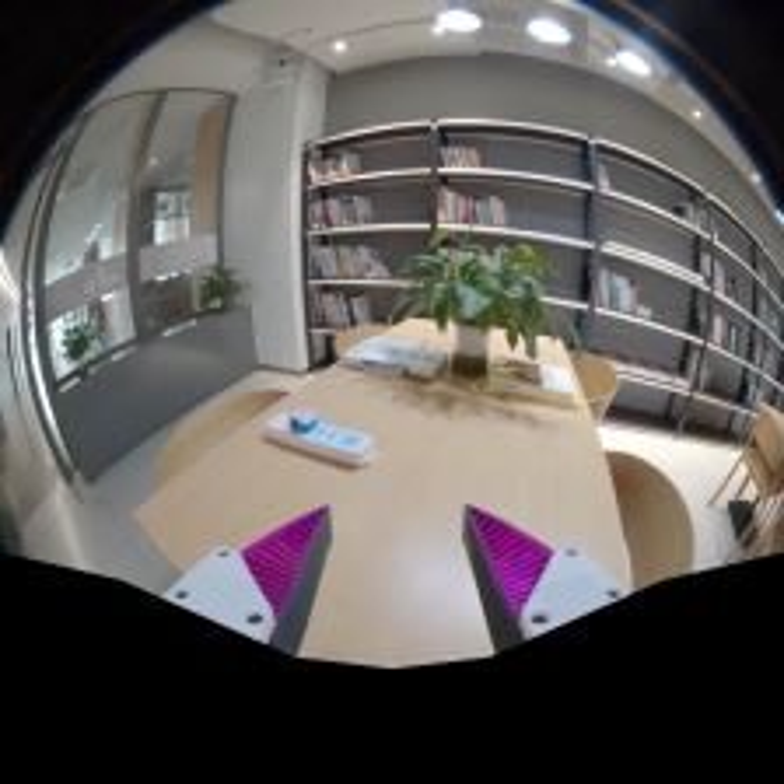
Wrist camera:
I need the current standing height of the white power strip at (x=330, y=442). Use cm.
3.2
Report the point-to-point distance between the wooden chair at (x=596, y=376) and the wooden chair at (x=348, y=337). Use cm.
96.6
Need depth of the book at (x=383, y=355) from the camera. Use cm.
80.2
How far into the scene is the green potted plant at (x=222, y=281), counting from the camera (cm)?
221.0
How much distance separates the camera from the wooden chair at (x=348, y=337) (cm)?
118.5
